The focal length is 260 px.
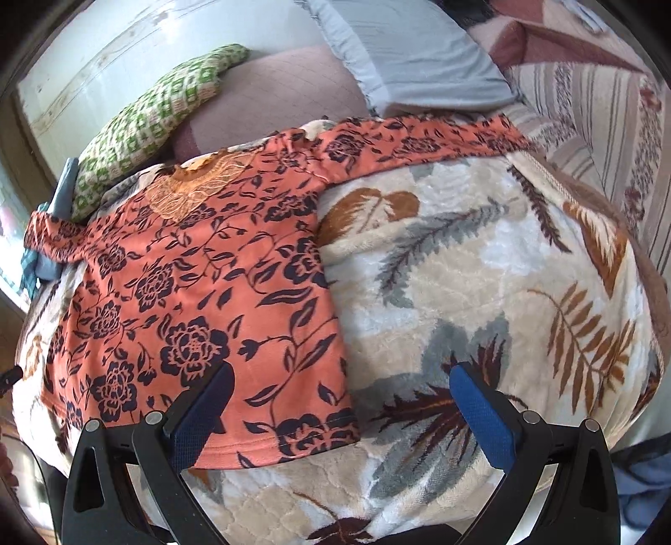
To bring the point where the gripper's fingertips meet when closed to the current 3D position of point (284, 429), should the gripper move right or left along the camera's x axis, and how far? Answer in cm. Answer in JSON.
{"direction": "left", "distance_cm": 3.7}

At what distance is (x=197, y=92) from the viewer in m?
0.385

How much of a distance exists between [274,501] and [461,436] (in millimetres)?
150

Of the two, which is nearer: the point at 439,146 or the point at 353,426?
the point at 353,426

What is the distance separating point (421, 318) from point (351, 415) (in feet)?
0.334

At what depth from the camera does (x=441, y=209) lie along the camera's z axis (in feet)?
0.978

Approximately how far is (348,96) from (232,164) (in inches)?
12.41

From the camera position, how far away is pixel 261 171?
1.285 feet

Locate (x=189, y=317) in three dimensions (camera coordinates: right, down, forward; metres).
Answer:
(-0.148, 0.031, 0.224)

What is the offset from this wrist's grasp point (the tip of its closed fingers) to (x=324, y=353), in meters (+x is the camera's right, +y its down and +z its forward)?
(-0.012, 0.013, 0.057)

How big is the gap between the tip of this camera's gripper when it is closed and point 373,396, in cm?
7.3

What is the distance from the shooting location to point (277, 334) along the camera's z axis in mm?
200

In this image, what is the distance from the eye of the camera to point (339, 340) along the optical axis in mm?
193

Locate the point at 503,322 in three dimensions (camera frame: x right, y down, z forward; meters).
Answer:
(0.146, 0.032, 0.195)

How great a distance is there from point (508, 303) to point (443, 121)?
41.2 centimetres

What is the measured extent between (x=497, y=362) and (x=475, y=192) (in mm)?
241

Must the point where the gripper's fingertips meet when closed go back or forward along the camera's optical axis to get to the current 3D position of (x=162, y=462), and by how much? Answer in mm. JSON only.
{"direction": "back", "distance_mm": 85}

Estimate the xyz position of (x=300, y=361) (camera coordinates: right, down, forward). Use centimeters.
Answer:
(-2.9, 5.6, 18.5)

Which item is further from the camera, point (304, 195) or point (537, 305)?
point (304, 195)

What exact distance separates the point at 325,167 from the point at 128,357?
1.184 feet

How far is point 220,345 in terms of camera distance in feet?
0.676

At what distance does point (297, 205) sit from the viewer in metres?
0.302

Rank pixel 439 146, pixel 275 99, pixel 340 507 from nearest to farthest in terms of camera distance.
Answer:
1. pixel 340 507
2. pixel 439 146
3. pixel 275 99

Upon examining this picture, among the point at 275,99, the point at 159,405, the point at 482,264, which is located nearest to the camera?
the point at 159,405

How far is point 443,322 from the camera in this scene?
208mm

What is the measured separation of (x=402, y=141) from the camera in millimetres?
396

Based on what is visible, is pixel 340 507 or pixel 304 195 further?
pixel 304 195
